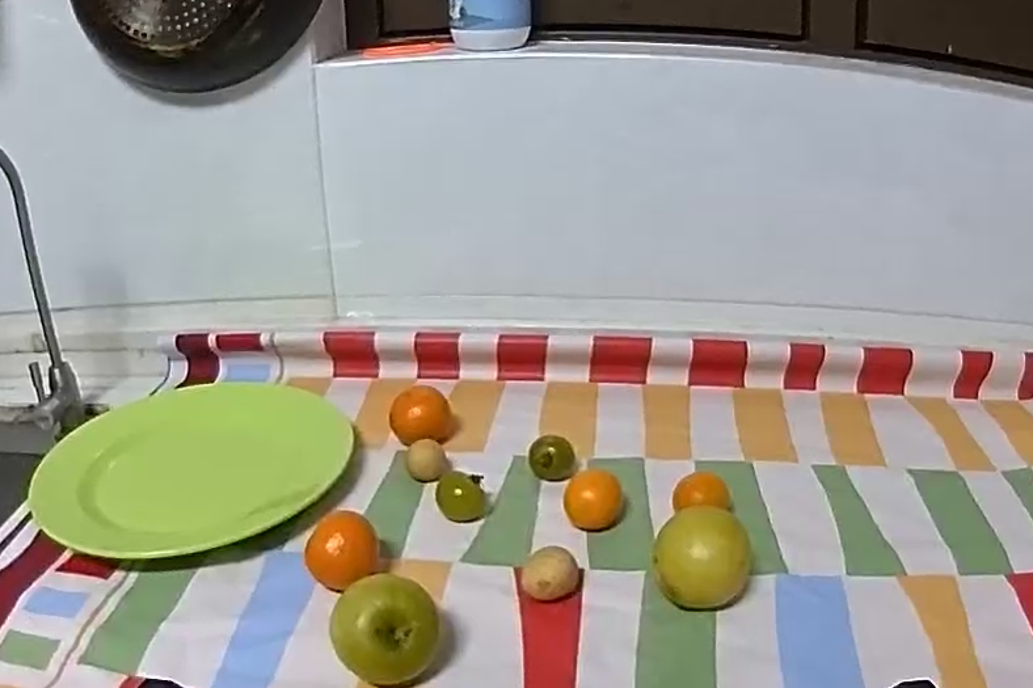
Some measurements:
<question>Which image direction, right or left, takes a centred tool away from the green fruit at (x=703, y=547)?
A. right
B. left</question>
<answer>B. left</answer>
<question>On a centred gripper, which side is a bumper pad against the lime-green plate at (x=214, y=463) least needed, left or right?
A. left
B. right</question>
<answer>B. right</answer>
<question>A vertical line starts at the photo's centre and slides sideways. To cross the lime-green plate at (x=214, y=463) before reaching a side edge, which way should it slide, right or left?
A. right
B. left</question>
<answer>B. left</answer>
